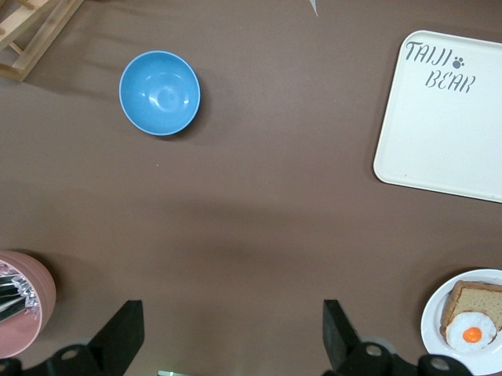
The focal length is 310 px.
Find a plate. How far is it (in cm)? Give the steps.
Location: (440, 141)
Edges: (436, 191), (462, 37)
Span in the image = √((462 - 436)² + (191 - 37)²) = 156 px
True span ≈ 26.8 cm
Depth = focal length × true span / span in the image = 310 × 26.8 / 156 = 53.3 cm
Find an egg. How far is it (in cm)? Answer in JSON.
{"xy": [471, 330], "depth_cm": 56.6}
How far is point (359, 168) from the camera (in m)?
0.56
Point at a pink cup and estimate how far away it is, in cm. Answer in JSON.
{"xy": [21, 328], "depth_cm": 58.0}
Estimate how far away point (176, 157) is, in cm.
56.6
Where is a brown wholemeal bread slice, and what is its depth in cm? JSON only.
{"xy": [471, 297], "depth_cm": 54.9}
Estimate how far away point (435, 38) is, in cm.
51.5
